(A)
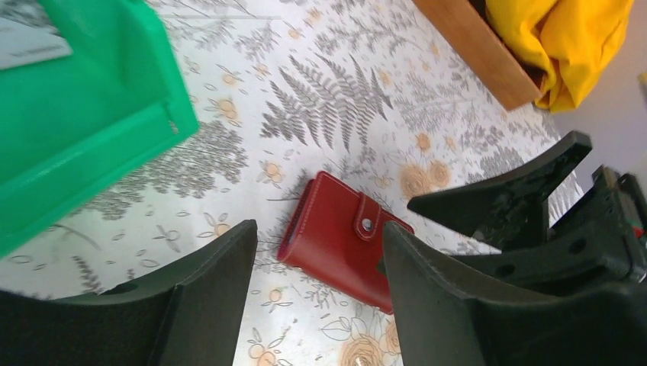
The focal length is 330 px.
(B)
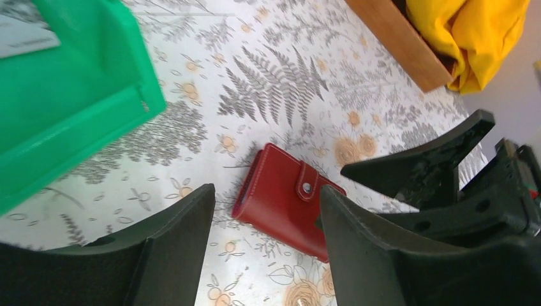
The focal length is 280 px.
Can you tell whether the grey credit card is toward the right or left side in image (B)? Left.
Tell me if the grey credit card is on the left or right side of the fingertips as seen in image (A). Left.
